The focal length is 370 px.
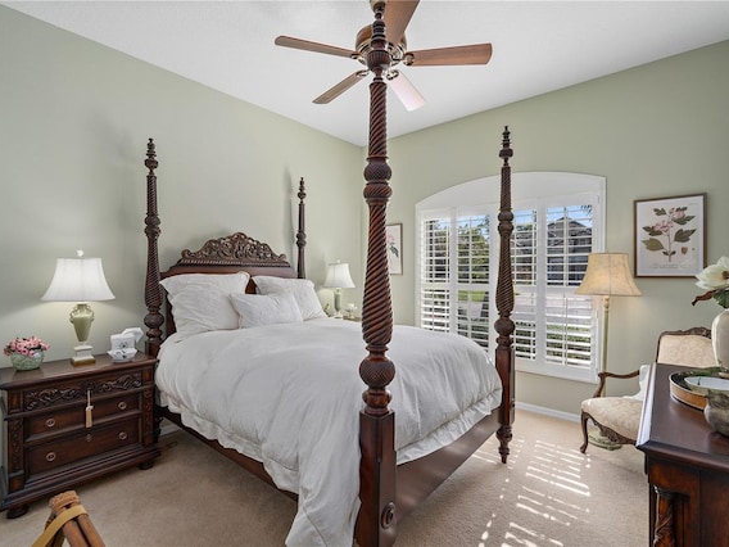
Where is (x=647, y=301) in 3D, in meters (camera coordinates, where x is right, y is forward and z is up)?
(2.35, 3.10, -0.23)

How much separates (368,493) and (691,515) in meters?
1.01

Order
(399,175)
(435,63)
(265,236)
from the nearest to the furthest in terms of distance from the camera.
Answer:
(435,63) < (265,236) < (399,175)

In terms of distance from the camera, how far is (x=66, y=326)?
2632mm

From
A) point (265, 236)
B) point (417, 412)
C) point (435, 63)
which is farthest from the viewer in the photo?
point (265, 236)

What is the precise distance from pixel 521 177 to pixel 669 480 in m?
3.32

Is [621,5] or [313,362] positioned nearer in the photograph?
[313,362]

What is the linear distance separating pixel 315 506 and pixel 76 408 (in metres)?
1.78

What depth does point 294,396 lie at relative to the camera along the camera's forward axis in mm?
1705

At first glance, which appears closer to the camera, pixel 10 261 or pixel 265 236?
pixel 10 261

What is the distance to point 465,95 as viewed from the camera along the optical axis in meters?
3.62

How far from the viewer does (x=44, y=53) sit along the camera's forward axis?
2.55 metres

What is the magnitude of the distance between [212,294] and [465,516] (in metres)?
2.35

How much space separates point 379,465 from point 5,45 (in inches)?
134

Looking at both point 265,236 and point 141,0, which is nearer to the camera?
point 141,0

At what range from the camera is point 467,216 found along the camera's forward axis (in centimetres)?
416

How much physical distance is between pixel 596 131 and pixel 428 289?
2.29 metres

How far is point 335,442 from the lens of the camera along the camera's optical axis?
149cm

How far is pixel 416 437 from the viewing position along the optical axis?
1739 millimetres

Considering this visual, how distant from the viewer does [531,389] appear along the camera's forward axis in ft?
12.1

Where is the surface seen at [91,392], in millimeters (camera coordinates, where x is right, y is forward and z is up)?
(-1717, 2322, -747)

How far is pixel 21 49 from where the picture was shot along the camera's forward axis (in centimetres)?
246

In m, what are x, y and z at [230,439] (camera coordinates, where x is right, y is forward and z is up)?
(-0.74, 2.05, -0.92)
